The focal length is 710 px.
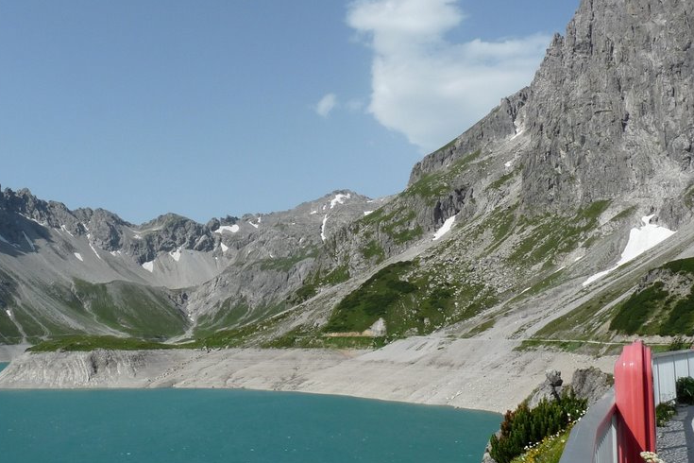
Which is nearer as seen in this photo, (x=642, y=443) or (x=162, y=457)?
(x=642, y=443)

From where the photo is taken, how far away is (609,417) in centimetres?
1174

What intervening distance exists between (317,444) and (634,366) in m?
64.6

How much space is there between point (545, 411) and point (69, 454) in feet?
198

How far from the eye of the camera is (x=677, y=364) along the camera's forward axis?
83.6ft

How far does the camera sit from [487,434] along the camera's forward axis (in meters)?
77.6

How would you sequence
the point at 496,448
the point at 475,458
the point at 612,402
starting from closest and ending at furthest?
the point at 612,402 < the point at 496,448 < the point at 475,458

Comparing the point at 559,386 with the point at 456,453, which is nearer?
the point at 559,386

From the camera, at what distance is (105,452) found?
245ft

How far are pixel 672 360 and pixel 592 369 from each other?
37.2 meters

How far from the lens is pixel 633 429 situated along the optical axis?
14.0m

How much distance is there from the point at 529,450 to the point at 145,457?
184 ft

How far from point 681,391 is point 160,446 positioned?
210 ft

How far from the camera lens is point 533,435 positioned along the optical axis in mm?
29150

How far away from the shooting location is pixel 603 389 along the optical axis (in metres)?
53.5

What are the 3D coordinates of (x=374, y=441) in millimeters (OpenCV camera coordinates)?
(2895, 22533, 75403)

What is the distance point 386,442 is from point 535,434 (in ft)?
156

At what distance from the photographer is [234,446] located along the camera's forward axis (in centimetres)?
7555

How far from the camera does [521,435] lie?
96.7 ft

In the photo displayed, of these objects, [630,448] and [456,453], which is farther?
[456,453]

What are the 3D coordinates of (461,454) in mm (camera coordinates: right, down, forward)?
(10537, 20725, 65678)

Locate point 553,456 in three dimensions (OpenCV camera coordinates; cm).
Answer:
(504, 552, 1748)

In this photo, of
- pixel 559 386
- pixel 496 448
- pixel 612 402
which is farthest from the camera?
pixel 559 386
